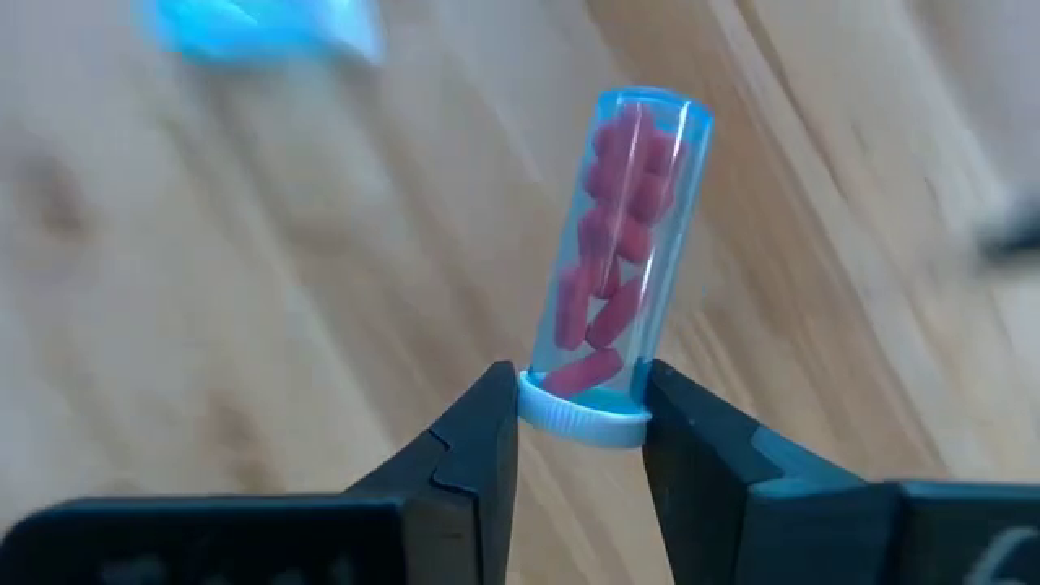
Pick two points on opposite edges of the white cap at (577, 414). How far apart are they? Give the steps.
Actual span ≈ 2.3 cm
Edge pixels: (519, 395), (644, 436)
Span in the image = √((644 - 519)² + (436 - 395)²) = 132 px
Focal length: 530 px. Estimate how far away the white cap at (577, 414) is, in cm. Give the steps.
Depth = focal length × actual span / span in the image = 530 × 2.3 / 132 = 9.2 cm
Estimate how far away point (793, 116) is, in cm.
17.1
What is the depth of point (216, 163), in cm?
18.1
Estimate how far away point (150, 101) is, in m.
0.182
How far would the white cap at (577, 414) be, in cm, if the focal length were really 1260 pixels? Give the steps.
Depth = focal length × actual span / span in the image = 1260 × 2.3 / 132 = 22.0 cm
